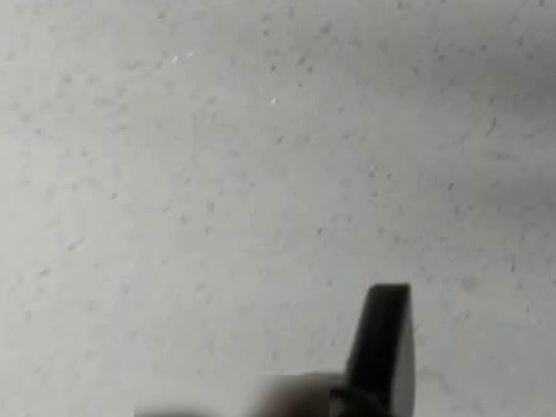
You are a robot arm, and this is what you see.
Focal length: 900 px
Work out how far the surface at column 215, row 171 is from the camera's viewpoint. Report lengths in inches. 17.6
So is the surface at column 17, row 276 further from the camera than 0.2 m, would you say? Yes
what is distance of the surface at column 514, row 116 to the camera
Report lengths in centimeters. 41.3
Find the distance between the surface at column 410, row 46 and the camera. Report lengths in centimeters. 40.6
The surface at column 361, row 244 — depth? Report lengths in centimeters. 45.3
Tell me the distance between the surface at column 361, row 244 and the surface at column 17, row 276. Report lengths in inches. 6.7
